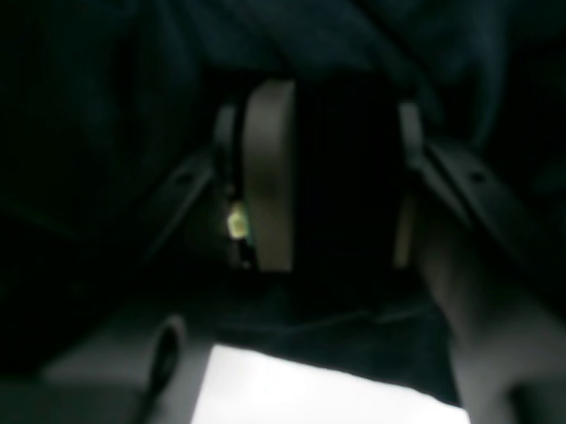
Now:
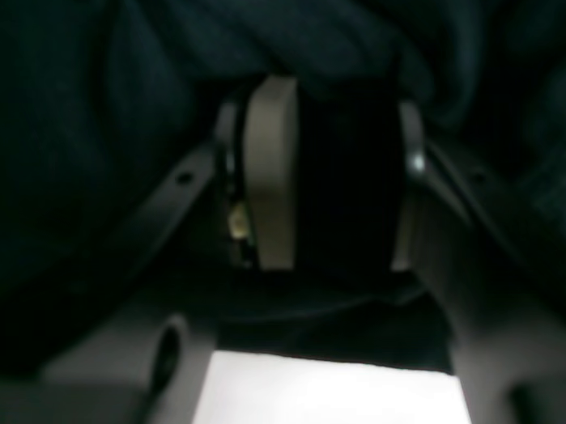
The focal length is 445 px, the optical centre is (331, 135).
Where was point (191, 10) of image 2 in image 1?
moved
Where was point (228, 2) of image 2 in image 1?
moved
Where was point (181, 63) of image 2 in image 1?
moved
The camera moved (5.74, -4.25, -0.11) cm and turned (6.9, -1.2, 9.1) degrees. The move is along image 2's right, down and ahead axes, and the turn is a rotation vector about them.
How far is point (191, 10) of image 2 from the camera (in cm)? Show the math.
Match in image 1: it moved, so can't triangulate
Depth by eye: about 10.7 cm
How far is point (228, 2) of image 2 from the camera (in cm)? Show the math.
Match in image 1: it moved, so can't triangulate
Depth by eye: about 10.5 cm
